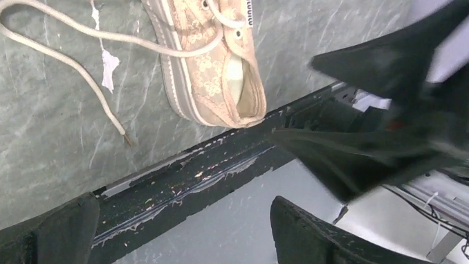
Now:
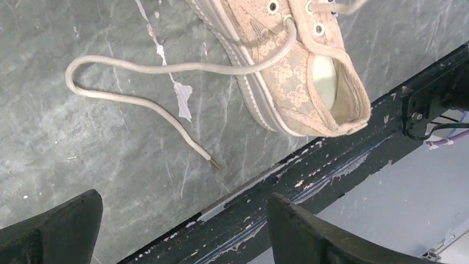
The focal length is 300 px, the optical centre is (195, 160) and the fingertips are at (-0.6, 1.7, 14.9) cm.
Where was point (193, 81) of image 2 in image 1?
[122, 54]
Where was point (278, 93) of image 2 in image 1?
[197, 80]
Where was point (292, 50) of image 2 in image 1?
[215, 46]
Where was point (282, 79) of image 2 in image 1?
[202, 68]
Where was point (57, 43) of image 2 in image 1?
out of view
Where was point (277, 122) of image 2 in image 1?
[191, 107]
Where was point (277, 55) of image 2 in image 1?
[202, 48]
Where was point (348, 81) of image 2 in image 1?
[253, 84]
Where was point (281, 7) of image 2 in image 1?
[212, 6]
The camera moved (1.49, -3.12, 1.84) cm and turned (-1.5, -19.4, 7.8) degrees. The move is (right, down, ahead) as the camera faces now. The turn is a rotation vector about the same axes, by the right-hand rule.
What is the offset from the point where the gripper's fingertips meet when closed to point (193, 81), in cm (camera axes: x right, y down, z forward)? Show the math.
Match in image 1: (122, 54)
Lens distortion: small
Without the rotation = (122, 54) rotated by (1.5, 19.4, -7.8) degrees = (211, 52)
Shift in y = 52 − 81 = -29 px
Pixels from centre = 52 − 160 = -108 px
Depth = (focal length × move down − pixels from centre × move ahead) / shift = (300 × (-3.12) − (-108) × 1.84) / (-29) = (-936 − (-198.72)) / (-29) = -737.28 / (-29) = 25.4 cm
Right of the camera = (x − centre x) × depth / focal length = (193 − 195) × 25.4 / 300 = -0.2 cm
Down from the camera = (y − centre y) × depth / focal length = (81 − 160) × 25.4 / 300 = -6.7 cm
From the fingertips = (right, down, depth) − fingertips = (-0.2, -6.7, 25.4) − (-0.6, 1.7, 14.9) = (0.4, -8.4, 10.5) cm
Would closing now pinch that exact spot? no
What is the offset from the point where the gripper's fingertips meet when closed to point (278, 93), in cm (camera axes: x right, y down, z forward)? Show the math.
Match in image 1: (197, 80)
Lens distortion: small
Without the rotation = (197, 80) rotated by (1.5, 19.4, -7.8) degrees = (290, 60)
Shift in y = 60 − 93 = -33 px
Pixels from centre = 60 − 160 = -100 px
Depth = (focal length × move down − pixels from centre × move ahead) / shift = (300 × (-3.12) − (-100) × 1.84) / (-33) = (-936 − (-184)) / (-33) = -752 / (-33) = 22.8 cm
Right of the camera = (x − centre x) × depth / focal length = (278 − 195) × 22.8 / 300 = 6.3 cm
Down from the camera = (y − centre y) × depth / focal length = (93 − 160) × 22.8 / 300 = -5.1 cm
From the fingertips = (right, down, depth) − fingertips = (6.3, -5.1, 22.8) − (-0.6, 1.7, 14.9) = (6.9, -6.8, 7.9) cm
Would closing now pinch that exact spot? no
